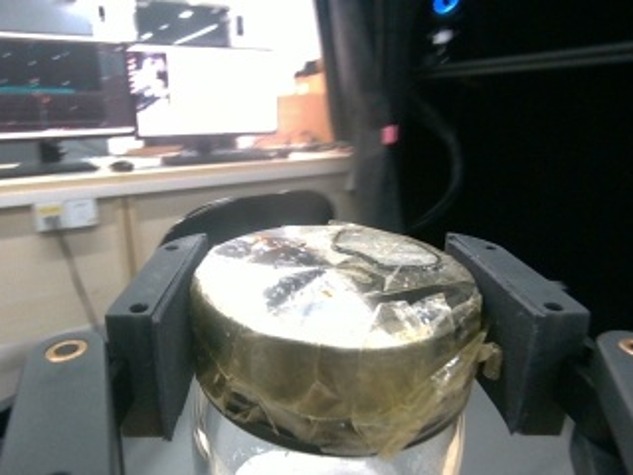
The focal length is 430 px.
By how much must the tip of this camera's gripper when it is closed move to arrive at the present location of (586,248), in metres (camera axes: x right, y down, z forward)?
(0.698, 0.021, 1.053)

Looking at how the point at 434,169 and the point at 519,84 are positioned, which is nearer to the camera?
the point at 519,84

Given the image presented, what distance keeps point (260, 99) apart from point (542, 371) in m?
1.877

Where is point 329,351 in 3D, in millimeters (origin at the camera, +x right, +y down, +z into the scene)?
(2, 17, 66)

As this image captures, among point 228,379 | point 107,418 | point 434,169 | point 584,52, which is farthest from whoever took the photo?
point 434,169

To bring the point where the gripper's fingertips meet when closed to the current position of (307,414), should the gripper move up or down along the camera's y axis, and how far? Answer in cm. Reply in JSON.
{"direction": "down", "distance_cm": 2.1}

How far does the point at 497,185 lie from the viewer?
4.552 ft

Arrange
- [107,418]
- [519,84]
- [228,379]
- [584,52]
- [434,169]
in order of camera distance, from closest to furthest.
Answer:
[107,418], [228,379], [584,52], [519,84], [434,169]

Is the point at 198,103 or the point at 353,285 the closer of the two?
the point at 353,285

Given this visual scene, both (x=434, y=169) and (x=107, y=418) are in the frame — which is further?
(x=434, y=169)

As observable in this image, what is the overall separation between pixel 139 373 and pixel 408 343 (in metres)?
0.046

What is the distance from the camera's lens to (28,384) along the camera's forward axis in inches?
2.27

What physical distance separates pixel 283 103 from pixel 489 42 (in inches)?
36.04

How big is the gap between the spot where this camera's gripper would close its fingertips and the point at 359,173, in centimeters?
148.4

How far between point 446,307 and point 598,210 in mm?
1252

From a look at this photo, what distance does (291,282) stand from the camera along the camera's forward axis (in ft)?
0.274

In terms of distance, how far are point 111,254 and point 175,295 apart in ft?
4.808

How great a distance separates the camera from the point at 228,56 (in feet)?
5.634

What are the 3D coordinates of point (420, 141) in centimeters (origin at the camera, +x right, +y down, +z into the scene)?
(36.3, -33.8, 154.7)

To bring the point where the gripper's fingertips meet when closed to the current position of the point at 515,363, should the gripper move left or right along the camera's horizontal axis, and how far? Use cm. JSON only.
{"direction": "right", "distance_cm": 3.5}

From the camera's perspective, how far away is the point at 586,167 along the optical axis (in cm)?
113.8

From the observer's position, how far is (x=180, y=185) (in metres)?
1.459

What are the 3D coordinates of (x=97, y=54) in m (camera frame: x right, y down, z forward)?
(-0.791, -0.663, 1.493)

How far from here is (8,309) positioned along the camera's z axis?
126.2cm

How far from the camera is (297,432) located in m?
0.070

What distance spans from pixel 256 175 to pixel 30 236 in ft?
2.527

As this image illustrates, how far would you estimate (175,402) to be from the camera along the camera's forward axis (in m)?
0.078
